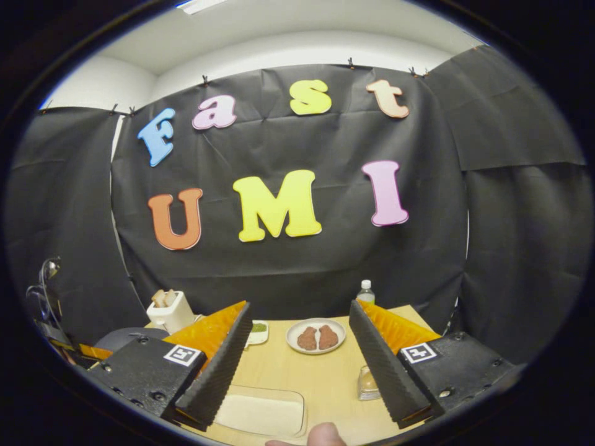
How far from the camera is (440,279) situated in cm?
76.9

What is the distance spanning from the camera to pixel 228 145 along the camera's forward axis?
78.3cm

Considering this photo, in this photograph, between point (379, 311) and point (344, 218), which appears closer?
point (379, 311)

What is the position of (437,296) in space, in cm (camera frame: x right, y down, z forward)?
(73.0, 42.7, 77.5)

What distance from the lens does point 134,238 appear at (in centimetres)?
73.5

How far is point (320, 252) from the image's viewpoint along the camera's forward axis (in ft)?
2.647

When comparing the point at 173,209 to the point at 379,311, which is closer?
the point at 379,311

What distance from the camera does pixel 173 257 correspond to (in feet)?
2.617

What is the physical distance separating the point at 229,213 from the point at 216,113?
56.5 centimetres

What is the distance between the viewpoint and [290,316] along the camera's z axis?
816mm

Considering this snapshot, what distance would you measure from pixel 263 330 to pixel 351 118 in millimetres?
1078

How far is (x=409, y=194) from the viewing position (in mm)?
769

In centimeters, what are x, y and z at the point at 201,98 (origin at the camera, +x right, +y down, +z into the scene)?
(-49.5, -73.7, 74.2)

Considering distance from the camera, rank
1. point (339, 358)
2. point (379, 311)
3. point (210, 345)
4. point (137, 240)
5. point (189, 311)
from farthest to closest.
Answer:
1. point (137, 240)
2. point (189, 311)
3. point (339, 358)
4. point (379, 311)
5. point (210, 345)

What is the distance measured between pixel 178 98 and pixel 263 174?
758mm

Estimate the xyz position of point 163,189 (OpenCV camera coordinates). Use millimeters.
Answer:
(-627, -185, 770)

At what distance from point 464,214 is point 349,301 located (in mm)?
753

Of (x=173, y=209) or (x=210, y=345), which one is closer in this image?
(x=210, y=345)

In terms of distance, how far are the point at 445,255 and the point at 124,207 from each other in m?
1.595

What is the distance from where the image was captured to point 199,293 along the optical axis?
81.0cm

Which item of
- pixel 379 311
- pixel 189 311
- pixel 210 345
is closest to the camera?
pixel 210 345

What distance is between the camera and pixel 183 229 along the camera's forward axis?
797 mm

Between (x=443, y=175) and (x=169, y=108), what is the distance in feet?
4.799
